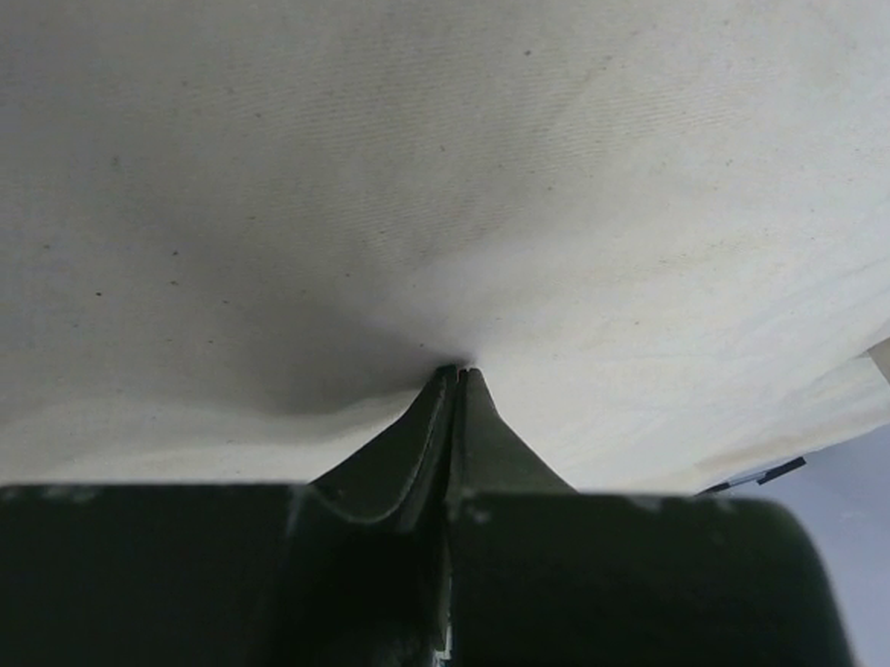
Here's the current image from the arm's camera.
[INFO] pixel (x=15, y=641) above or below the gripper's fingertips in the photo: Below.
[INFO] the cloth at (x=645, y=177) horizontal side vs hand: Right.
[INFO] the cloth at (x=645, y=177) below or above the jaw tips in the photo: Above.
